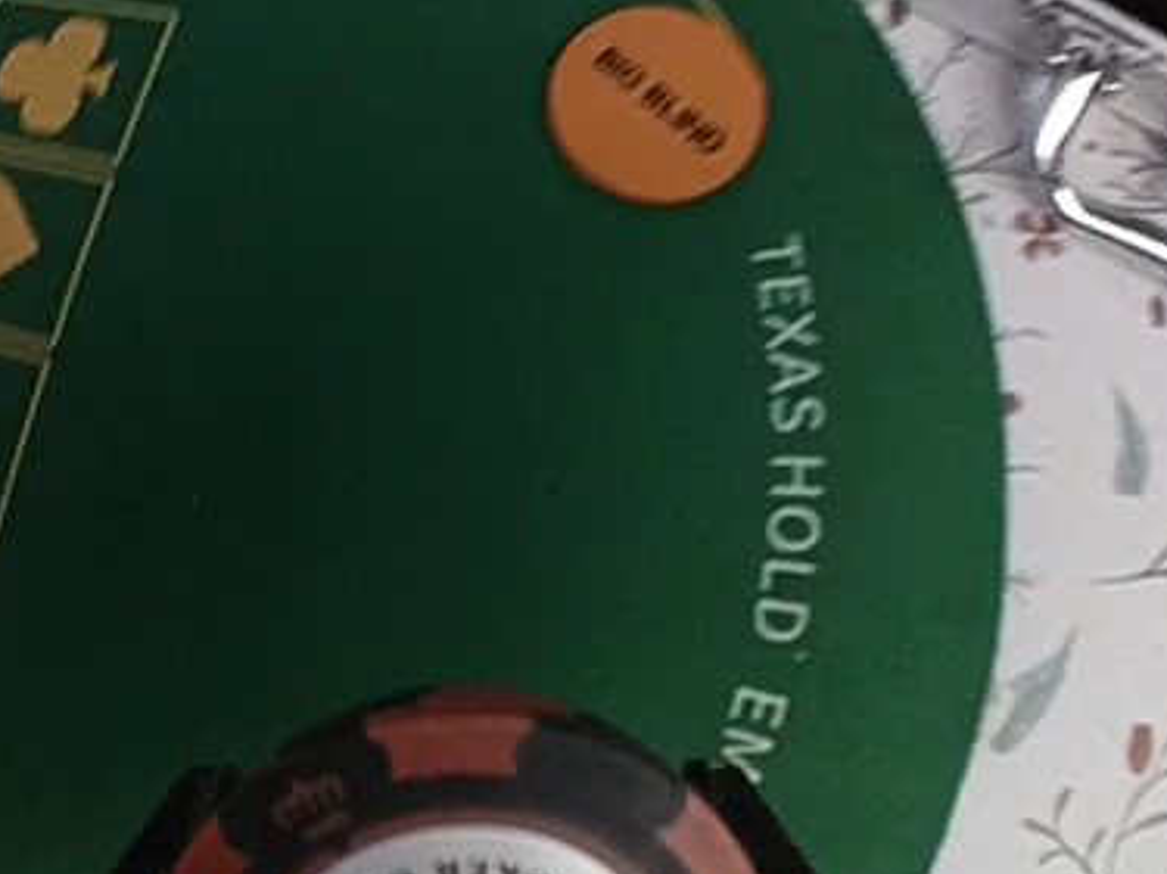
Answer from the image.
Operator: An arrow in the image starts at the orange round button seen at [658, 91] and ends at the red-and-black striped poker chip seen at [455, 863]. Ignoring vertical movement, which way does it point, right or left?
Robot: left
Operator: Sweeping the red-and-black striped poker chip seen at [455, 863] closer to the orange round button seen at [658, 91]: fingers go on which side of the red-and-black striped poker chip seen at [455, 863], right or left, in the camera view?
Robot: left
